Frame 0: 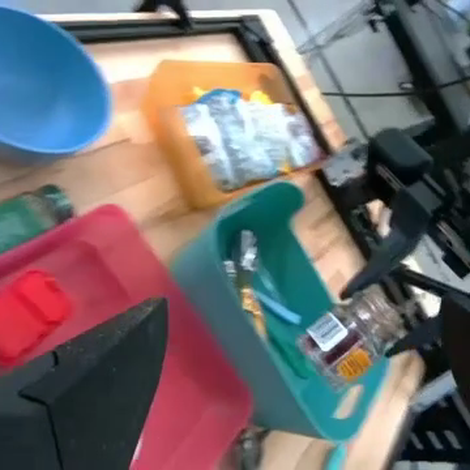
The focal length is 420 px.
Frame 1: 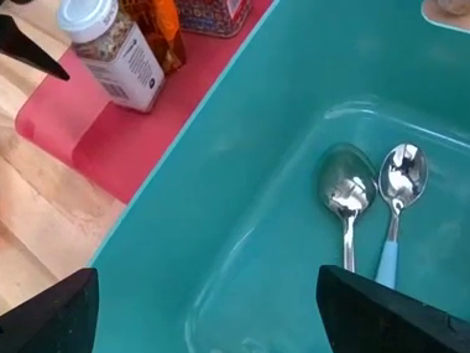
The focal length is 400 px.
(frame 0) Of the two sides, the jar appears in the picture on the right.
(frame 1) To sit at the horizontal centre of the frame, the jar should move right.
